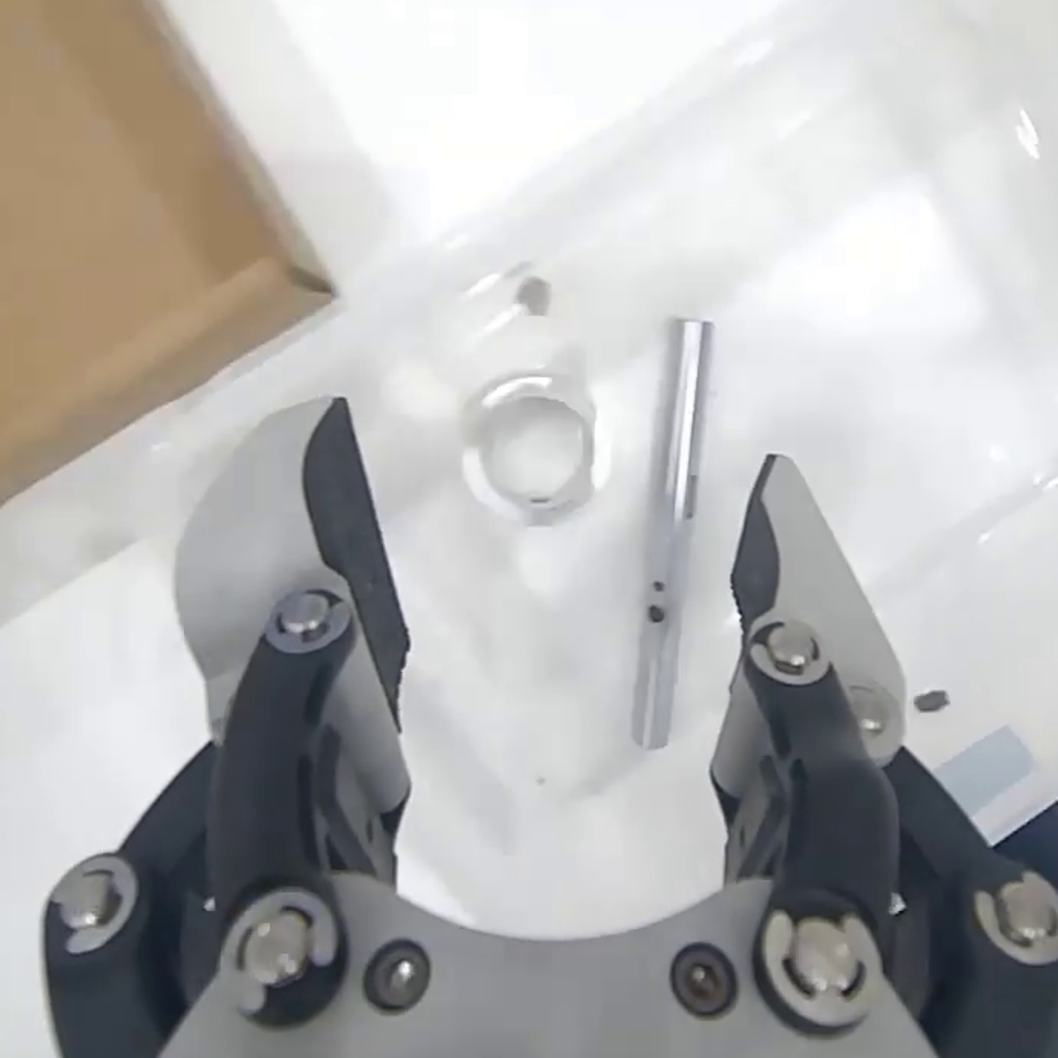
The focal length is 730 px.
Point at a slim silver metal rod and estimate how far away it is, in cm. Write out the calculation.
Location: (672, 528)
Edge pixels: (649, 749), (692, 319)
Span in pixels = sqrt((692 - 649)^2 + (749 - 319)^2) = 432 px
Physical span: about 15.6 cm
Depth = focal length * physical span / span in pixels = 730 * 15.6 / 432 = 26.4 cm
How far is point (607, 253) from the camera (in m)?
0.244
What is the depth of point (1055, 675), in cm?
28.6
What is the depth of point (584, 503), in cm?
25.7
